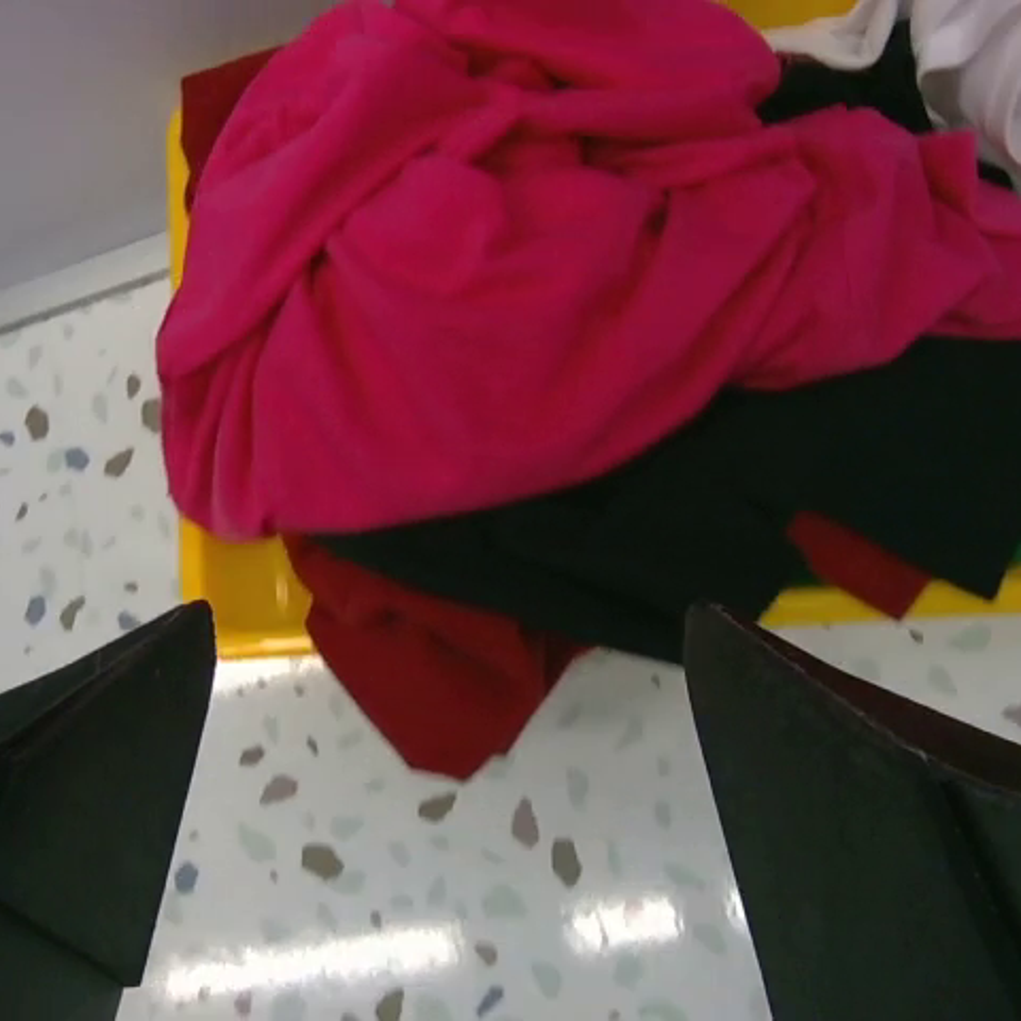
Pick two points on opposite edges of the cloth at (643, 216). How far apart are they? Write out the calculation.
Real span ≈ 25.7 cm
Opposite edges: (177, 294), (972, 162)
Span in pixels = sqrt((972 - 177)^2 + (294 - 162)^2) = 806 px
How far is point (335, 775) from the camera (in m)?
0.385
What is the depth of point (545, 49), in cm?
25.6
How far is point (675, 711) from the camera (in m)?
0.353
